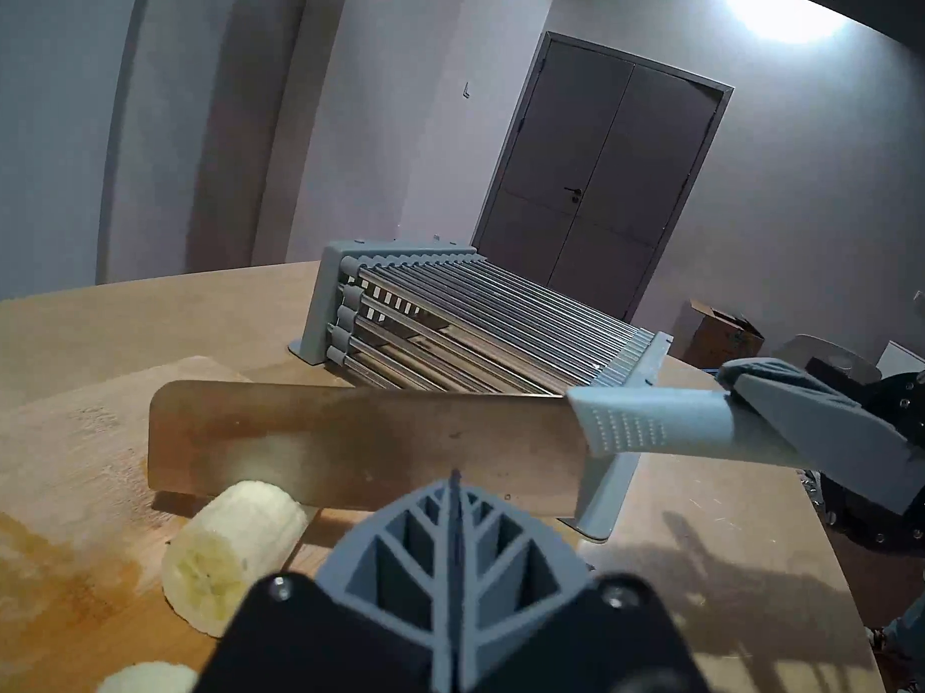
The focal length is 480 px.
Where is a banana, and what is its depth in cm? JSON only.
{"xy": [240, 538], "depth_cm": 14.3}
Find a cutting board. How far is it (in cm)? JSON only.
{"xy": [0, 541], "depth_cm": 13.3}
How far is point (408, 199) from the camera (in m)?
3.083
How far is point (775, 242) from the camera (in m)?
3.502
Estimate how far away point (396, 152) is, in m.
2.322
